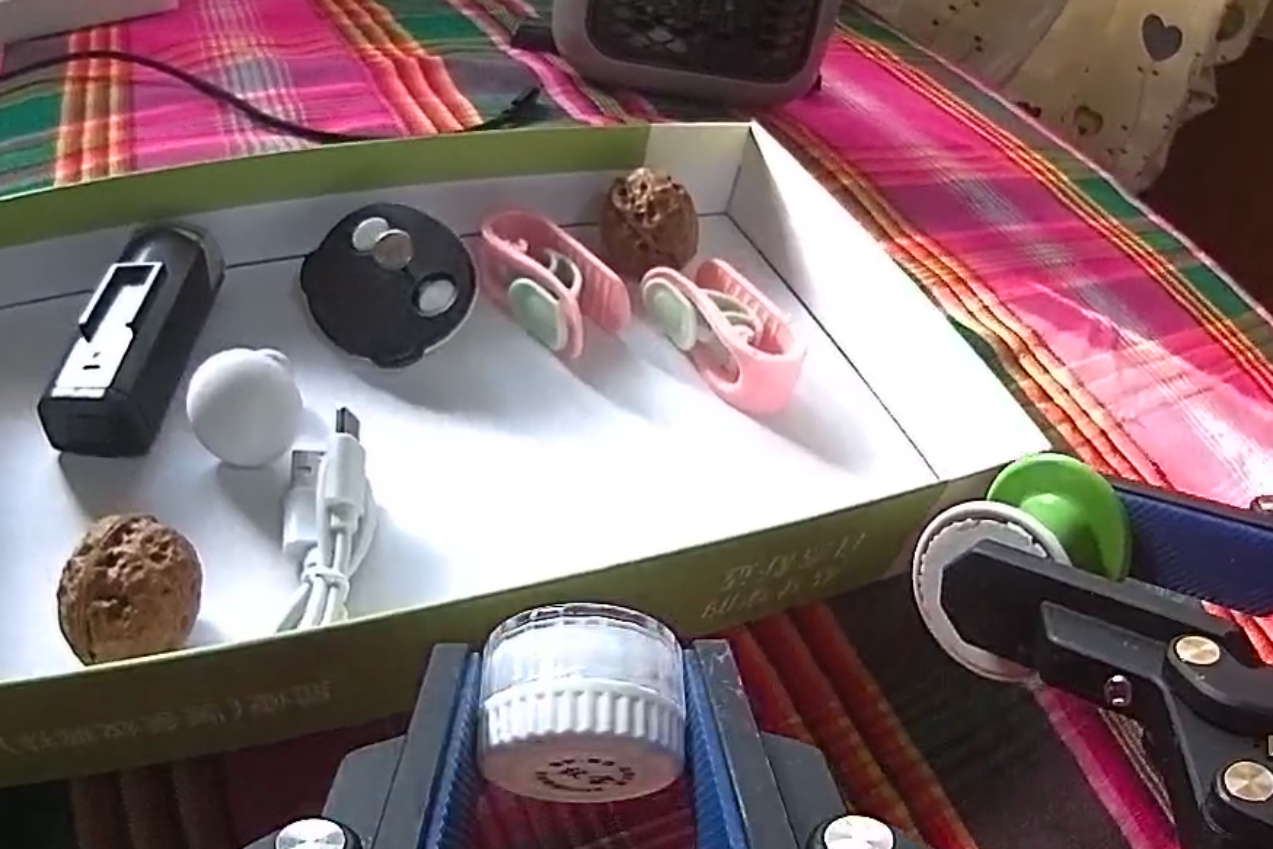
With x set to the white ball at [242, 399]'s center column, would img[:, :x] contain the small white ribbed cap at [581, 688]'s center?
No.
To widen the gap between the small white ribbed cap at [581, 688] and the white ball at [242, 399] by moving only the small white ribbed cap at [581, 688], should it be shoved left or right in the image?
Right.
